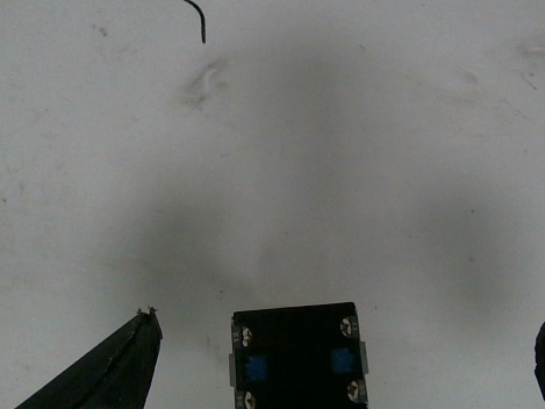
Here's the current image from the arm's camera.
Estimate the sideways and vertical offset of the black relay from the gripper's line of sight. (Unit: millimetres)
9mm to the left, then 21mm down.
Distance of the black relay from the lens in millimetres?
116mm.
